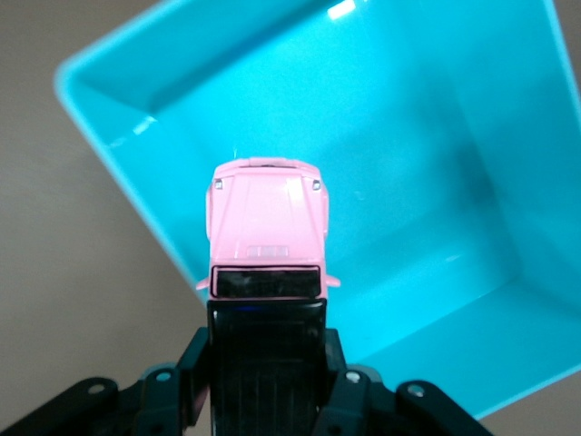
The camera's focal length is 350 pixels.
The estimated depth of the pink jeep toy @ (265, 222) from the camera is 14.4 cm.
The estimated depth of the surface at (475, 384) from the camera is 26.1 cm.
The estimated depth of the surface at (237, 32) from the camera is 25.1 cm.
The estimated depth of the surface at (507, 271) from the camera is 31.2 cm.
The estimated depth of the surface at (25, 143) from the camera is 26.3 cm.
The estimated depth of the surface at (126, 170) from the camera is 21.7 cm.
